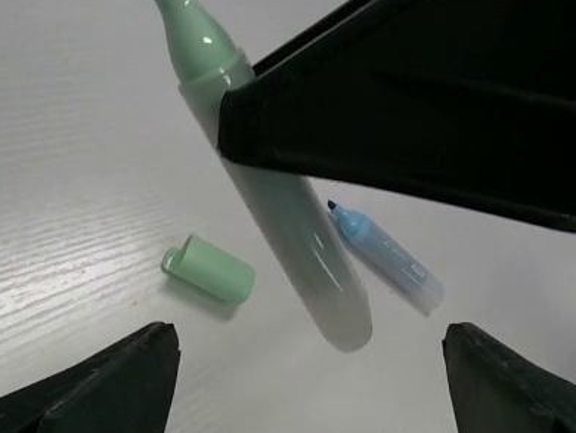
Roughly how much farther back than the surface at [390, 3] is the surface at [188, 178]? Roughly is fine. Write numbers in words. Twenty-two centimetres
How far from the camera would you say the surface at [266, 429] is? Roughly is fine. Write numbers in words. Twenty-eight centimetres
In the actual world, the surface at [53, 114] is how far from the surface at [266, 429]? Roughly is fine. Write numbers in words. Nineteen centimetres
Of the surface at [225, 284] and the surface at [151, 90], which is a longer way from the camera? The surface at [151, 90]
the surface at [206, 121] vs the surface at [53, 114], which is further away The surface at [53, 114]
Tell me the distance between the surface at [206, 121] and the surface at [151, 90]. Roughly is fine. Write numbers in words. Twenty-three centimetres
